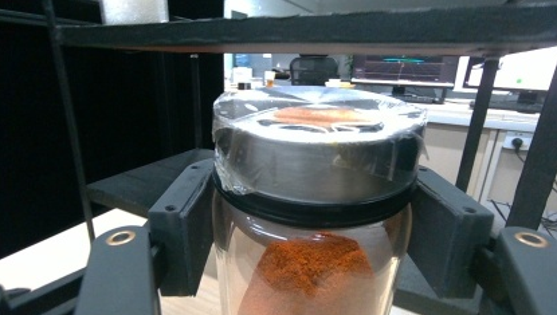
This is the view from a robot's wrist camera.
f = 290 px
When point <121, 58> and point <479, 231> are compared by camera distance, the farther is point <121, 58>.
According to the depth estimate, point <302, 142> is 67 millimetres from the camera.
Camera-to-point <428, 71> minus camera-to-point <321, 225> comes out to 1761 millimetres.
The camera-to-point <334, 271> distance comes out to 74 millimetres.
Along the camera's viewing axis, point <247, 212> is 75 millimetres out.
